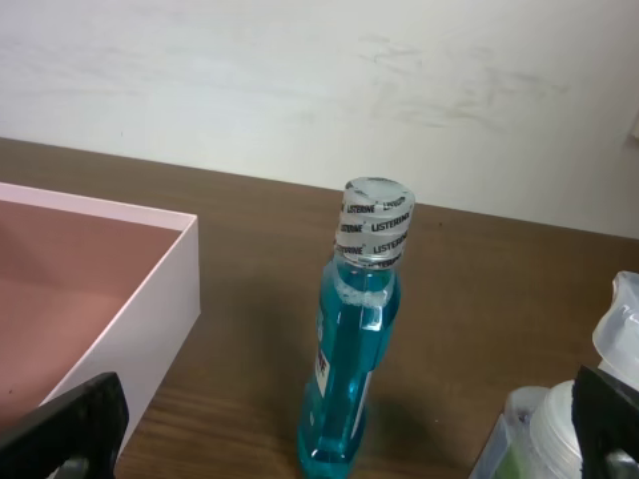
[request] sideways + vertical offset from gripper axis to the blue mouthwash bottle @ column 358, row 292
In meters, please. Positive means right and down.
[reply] [+0.011, +0.027]
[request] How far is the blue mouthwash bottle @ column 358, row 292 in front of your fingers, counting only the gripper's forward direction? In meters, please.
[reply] 0.088
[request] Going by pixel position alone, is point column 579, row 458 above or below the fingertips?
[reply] below
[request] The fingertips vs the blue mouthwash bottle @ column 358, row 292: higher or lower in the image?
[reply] lower
